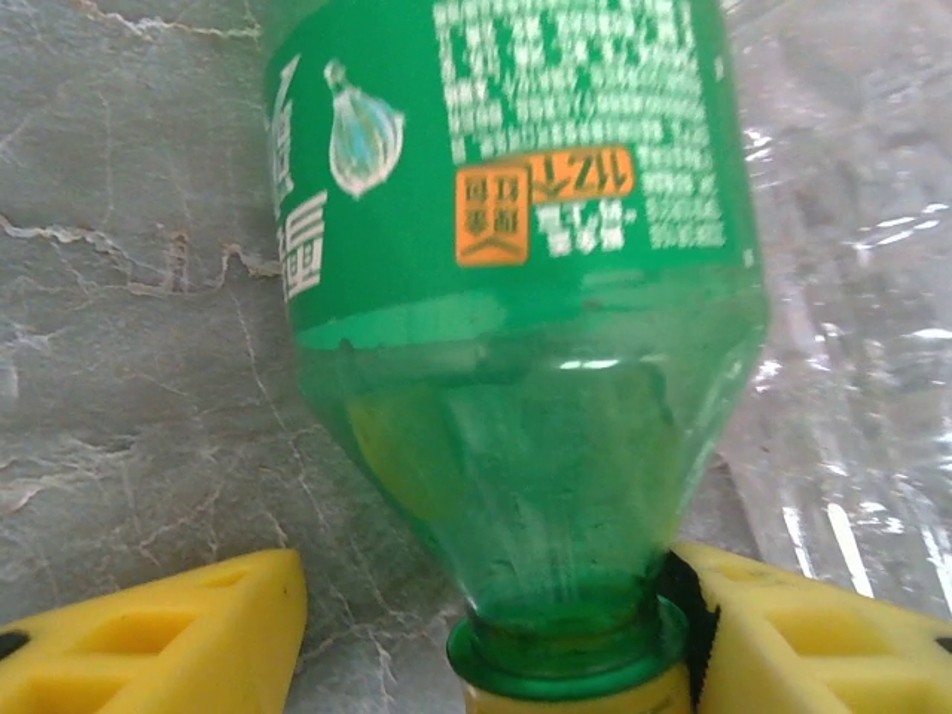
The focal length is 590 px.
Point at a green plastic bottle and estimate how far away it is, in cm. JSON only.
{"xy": [505, 298], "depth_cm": 5.5}
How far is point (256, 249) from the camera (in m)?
0.098
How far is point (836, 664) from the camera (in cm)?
5.8
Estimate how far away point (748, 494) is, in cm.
13.6
